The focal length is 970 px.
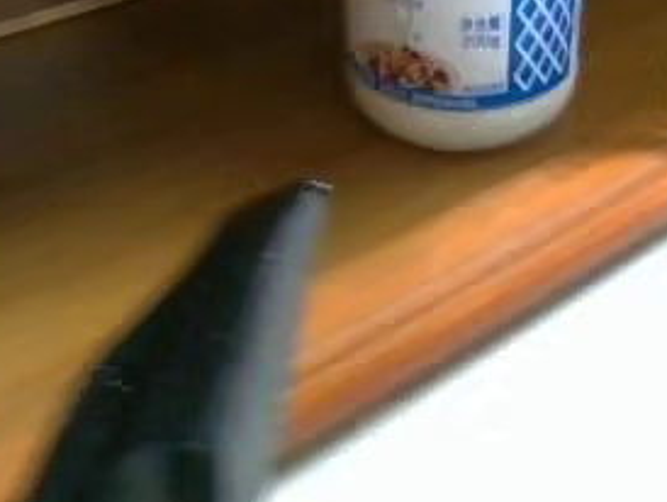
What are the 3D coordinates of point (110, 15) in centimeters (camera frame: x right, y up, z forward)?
(-6.1, 6.6, 27.8)

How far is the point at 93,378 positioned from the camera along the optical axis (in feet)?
0.265

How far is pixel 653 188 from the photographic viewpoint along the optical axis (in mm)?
200

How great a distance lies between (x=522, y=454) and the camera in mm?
167

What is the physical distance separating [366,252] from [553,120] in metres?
0.060

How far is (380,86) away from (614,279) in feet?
0.217

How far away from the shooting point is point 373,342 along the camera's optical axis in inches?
6.97

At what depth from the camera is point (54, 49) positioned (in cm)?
26.6

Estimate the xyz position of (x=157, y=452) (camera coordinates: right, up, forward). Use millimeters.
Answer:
(-13, -15, 76)

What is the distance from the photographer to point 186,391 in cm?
7.9

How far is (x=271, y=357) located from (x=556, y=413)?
95mm

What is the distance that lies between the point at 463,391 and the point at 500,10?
0.077 m

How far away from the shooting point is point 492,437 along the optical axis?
17.0 cm

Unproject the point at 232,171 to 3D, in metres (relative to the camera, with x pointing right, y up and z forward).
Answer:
(-0.022, 0.018, 0.219)

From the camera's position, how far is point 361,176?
21.3cm

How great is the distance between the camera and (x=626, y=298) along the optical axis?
0.617ft
